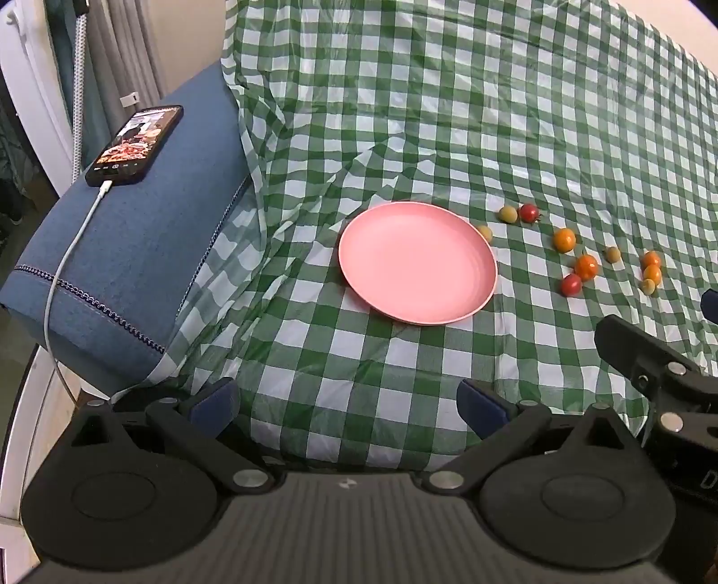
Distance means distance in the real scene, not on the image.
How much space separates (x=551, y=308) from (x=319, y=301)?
300 millimetres

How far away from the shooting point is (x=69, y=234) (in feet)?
0.733

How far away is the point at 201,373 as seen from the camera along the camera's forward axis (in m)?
0.307

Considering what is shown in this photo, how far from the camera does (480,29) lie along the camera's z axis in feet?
1.500

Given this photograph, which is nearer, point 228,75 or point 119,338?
point 119,338

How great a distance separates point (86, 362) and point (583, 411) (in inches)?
19.81

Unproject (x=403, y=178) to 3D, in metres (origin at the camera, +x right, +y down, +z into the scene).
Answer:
(0.086, -0.196, 0.511)

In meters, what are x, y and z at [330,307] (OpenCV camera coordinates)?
(-0.022, 0.009, 0.377)

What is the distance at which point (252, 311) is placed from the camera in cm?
35.6

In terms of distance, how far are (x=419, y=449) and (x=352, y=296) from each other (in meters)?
0.186

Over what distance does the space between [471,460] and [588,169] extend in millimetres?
702

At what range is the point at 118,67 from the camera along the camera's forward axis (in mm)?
493

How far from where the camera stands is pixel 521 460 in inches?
2.39

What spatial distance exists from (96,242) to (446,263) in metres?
0.392

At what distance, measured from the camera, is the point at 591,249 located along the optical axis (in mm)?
448

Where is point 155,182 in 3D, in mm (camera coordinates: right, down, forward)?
(-202, -121, 289)

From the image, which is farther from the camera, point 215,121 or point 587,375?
point 215,121

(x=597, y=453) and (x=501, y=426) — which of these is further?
(x=501, y=426)

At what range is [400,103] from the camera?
21.85 inches

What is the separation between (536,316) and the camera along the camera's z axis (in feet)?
1.225

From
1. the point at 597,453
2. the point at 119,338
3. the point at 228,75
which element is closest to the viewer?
the point at 597,453

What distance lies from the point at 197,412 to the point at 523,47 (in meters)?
0.773

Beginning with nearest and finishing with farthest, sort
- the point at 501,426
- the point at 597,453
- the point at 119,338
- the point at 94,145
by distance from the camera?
the point at 597,453
the point at 501,426
the point at 119,338
the point at 94,145
